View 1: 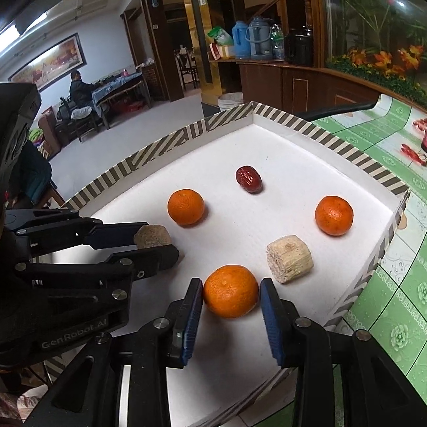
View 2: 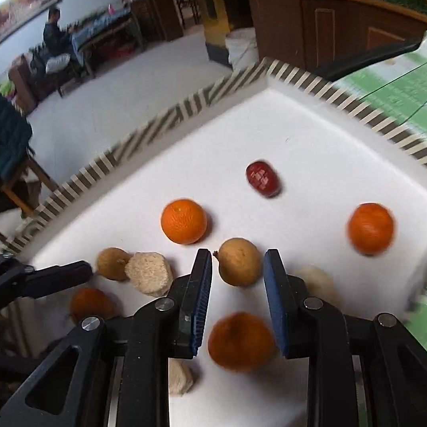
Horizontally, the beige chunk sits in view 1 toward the right.
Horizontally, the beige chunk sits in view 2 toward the left.
